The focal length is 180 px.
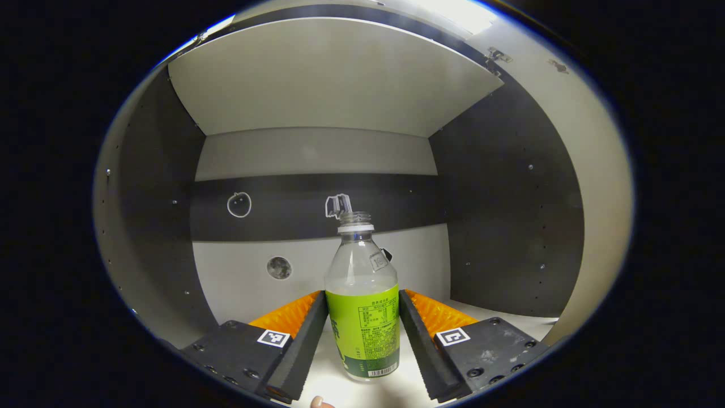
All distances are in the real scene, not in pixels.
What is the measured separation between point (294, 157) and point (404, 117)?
22.4cm

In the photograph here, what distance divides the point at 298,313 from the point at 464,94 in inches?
15.64

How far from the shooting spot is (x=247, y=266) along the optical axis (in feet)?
0.778

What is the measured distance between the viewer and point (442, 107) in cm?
26.7

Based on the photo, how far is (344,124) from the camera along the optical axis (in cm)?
32.1

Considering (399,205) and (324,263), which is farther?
(399,205)

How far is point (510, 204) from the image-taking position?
0.687ft

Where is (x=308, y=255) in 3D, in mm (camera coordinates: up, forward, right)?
(-88, 272, -83)

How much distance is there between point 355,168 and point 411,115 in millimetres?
164

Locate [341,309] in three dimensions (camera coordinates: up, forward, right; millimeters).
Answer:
(-82, 108, -14)

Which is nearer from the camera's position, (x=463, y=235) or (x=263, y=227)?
(x=263, y=227)

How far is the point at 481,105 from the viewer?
0.219m

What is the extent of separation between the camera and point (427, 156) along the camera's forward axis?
0.377 metres

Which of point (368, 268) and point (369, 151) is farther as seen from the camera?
point (369, 151)

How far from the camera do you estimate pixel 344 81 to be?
0.202 metres

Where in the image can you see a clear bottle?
[363, 323]

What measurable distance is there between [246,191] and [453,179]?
1.267ft

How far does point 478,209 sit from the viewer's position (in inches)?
10.83
